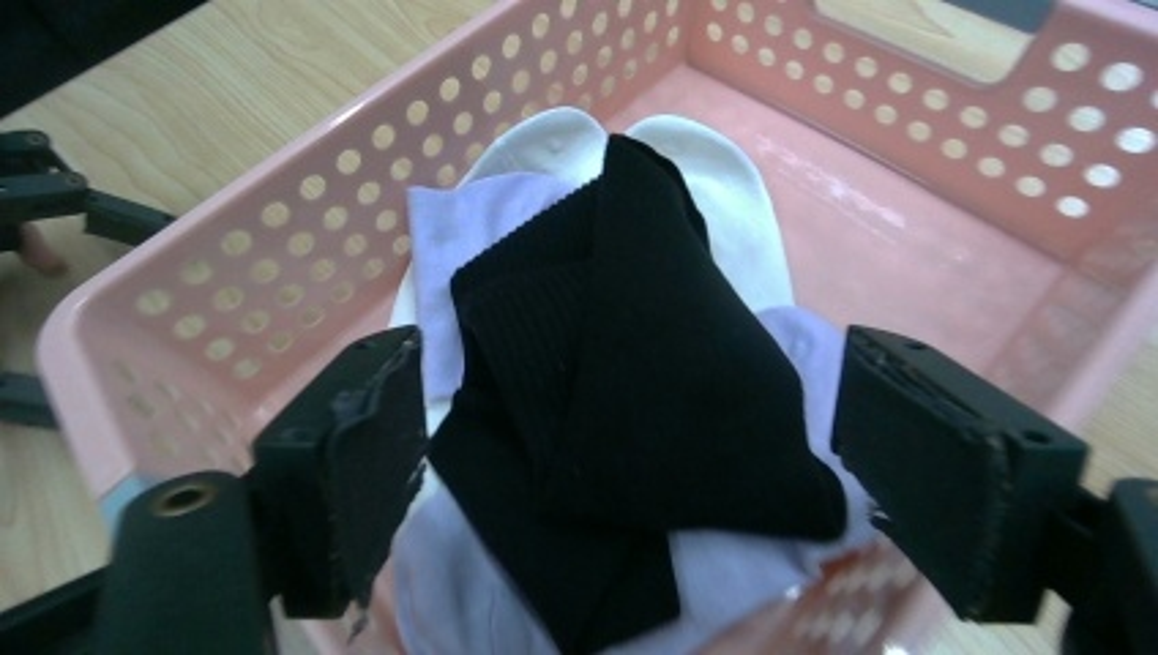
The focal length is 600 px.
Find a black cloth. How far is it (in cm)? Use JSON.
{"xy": [621, 438], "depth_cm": 16.8}
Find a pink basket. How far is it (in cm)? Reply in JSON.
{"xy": [962, 189], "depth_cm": 23.8}
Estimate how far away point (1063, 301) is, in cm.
19.0
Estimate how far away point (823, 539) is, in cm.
16.9
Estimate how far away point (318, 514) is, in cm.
6.5
